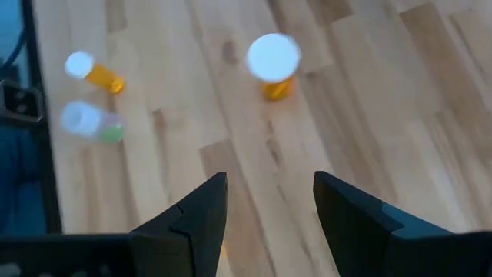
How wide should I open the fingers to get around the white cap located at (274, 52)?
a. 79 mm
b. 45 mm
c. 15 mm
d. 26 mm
b
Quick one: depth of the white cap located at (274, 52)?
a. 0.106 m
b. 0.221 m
b
